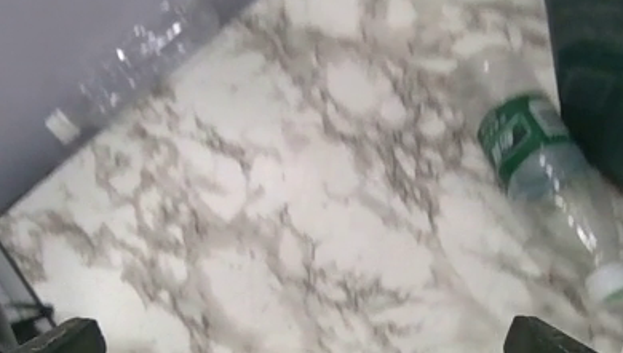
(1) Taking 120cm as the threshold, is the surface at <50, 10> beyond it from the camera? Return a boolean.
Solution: false
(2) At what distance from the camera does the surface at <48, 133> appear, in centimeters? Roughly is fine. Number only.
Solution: 76
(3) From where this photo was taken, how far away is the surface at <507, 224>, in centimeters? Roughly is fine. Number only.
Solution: 53
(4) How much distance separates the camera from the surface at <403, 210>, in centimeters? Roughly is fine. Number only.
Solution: 57
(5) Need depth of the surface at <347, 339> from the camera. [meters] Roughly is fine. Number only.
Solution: 0.52
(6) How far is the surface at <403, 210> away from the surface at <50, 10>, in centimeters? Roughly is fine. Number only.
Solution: 40
